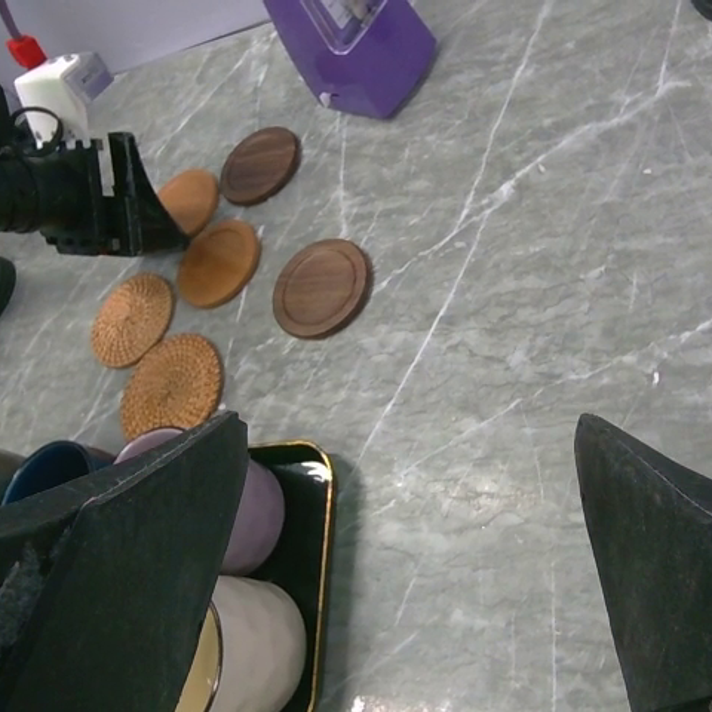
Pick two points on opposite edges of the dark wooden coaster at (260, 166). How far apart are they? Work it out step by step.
Actual size ~ 8.9 cm
Opposite edges: (227, 199), (292, 134)
Size in the image = sqrt((292 - 227)**2 + (199 - 134)**2) = 92 px
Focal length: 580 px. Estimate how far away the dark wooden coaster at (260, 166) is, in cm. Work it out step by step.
Distance = focal length * actual size / size in the image = 580 * 8.9 / 92 = 56.1 cm
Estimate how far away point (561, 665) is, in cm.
31.3
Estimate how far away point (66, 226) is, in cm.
46.8
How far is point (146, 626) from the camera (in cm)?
9.7
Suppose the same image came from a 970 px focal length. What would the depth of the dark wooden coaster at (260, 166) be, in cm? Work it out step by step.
Distance = focal length * actual size / size in the image = 970 * 8.9 / 92 = 93.8 cm
